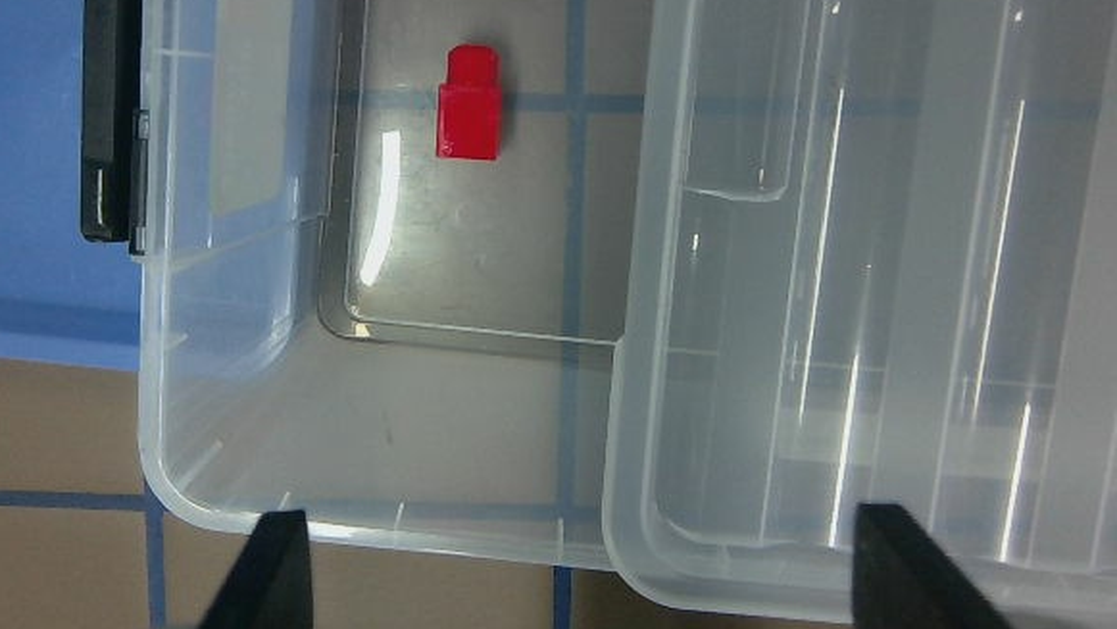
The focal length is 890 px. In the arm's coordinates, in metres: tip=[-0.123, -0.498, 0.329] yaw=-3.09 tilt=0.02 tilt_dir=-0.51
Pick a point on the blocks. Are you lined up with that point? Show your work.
Blocks: at (468, 104)
Spot straight below the gripper: (543, 250)
Offset right in the picture ≈ -0.037 m
Offset up in the picture ≈ 0.078 m
Picture right, in the arm's axes = (cos(yaw), sin(yaw)) = (cos(-3.09), sin(-3.09)) = (-0.999, -0.052)
Picture up, in the arm's axes = (-sin(yaw), cos(yaw)) = (0.052, -0.999)
Move = offset right * picture right + offset up * picture up = -0.037 * (-0.999, -0.052) + 0.078 * (0.052, -0.999) = (0.041, -0.076) m
Goal = tip + move = (-0.123, -0.498) + (0.041, -0.076) = (-0.082, -0.574) m
Length of the move = sqrt(0.041^2 + (-0.076)^2) = 0.086 m
Lined up (within 0.02 m)? 0.086 >= 0.02, so no
